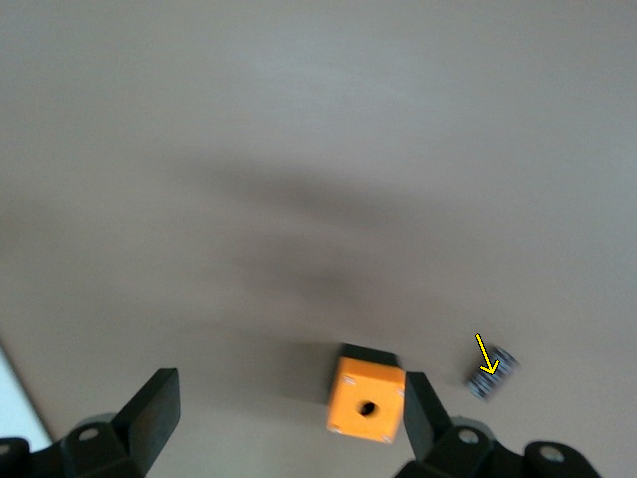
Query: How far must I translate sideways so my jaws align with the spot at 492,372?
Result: 0.218 m right
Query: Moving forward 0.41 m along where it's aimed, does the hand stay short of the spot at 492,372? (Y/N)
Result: N
